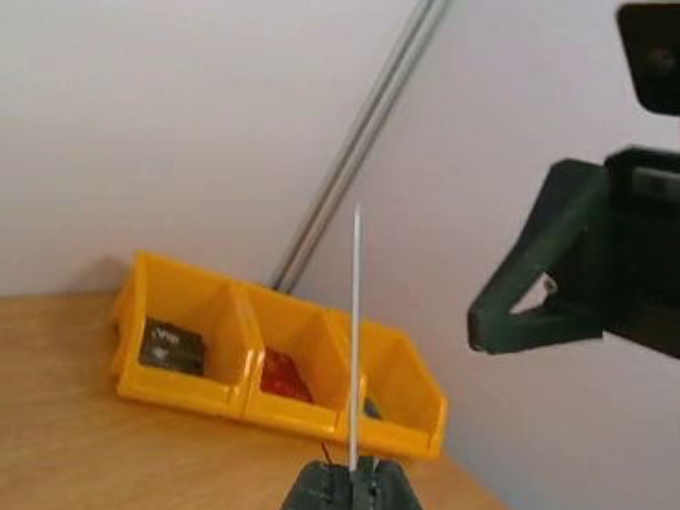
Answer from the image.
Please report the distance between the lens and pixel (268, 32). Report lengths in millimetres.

The z-distance from the camera to pixel (268, 32) is 774 mm.

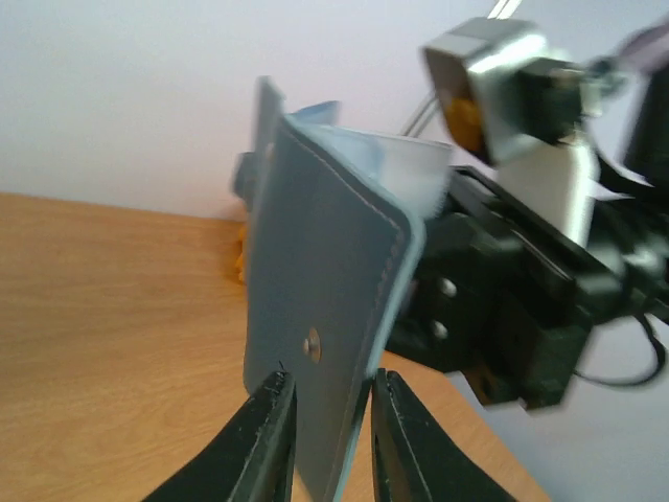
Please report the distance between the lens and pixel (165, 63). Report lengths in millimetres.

The z-distance from the camera to pixel (165, 63) is 527 mm.

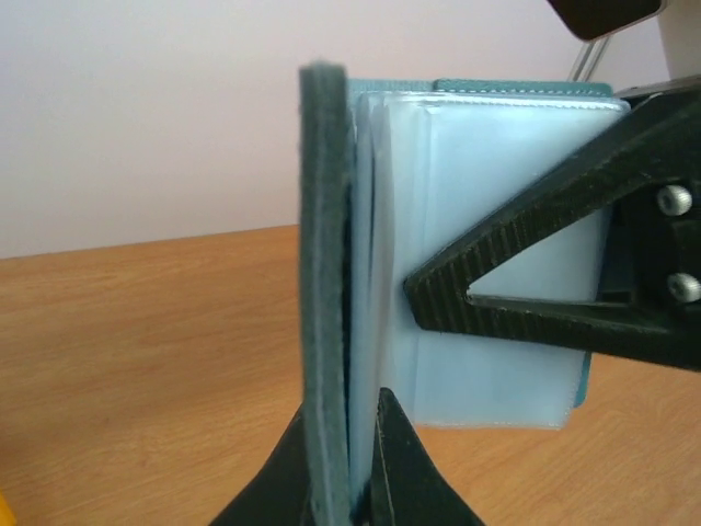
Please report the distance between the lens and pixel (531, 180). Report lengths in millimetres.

The z-distance from the camera to pixel (531, 180) is 107 mm.

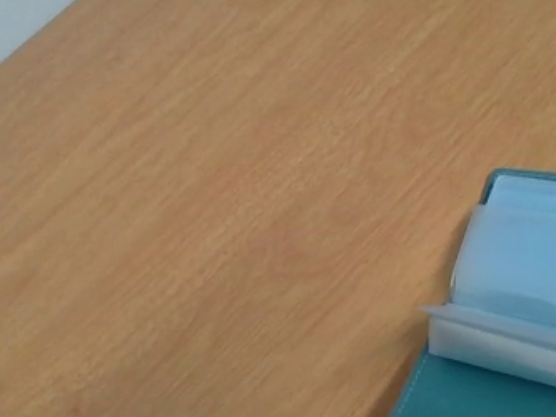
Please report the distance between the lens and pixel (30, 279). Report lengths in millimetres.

The z-distance from the camera to pixel (30, 279) is 389 mm.

